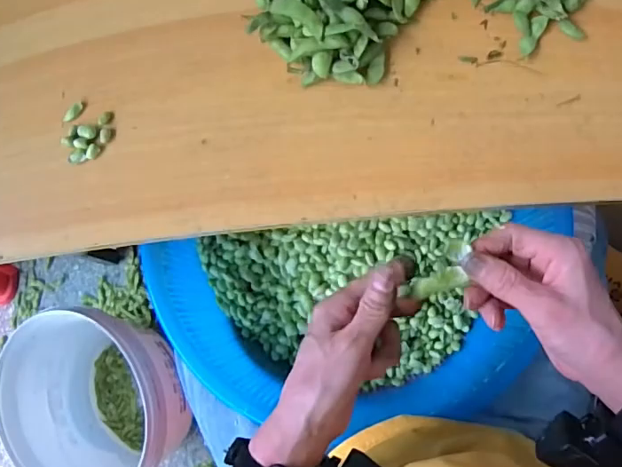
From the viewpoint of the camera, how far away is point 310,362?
32.8cm

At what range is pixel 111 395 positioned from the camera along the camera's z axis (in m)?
1.06

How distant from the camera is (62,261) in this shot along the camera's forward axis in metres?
1.16

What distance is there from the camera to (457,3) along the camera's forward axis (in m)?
0.39

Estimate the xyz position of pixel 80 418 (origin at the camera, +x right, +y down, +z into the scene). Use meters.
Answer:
(-0.483, 0.343, 0.981)

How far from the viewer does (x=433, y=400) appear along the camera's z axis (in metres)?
0.48

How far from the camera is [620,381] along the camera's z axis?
0.27 meters

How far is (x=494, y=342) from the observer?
1.726 ft

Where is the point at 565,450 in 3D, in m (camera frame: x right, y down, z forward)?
(0.148, 0.132, 0.283)

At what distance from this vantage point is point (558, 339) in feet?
0.94

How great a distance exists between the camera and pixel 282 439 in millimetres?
319
